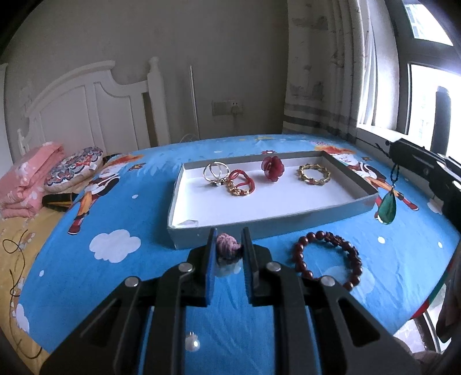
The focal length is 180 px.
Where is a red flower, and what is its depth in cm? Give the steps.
Pixel: (272, 167)
Edges: (266, 156), (278, 178)
Apparent span = √((278 - 266)² + (178 - 156)²) = 25 px
True span ≈ 4.4 cm
Depth = focal length · true span / apparent span = 180 · 4.4 / 25 = 31.7 cm
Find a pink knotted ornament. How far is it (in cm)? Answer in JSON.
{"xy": [228, 249], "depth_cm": 10.1}
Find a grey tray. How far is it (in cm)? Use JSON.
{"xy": [288, 225], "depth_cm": 19.1}
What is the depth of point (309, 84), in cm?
62.1
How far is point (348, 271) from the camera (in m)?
0.143
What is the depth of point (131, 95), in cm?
77.8
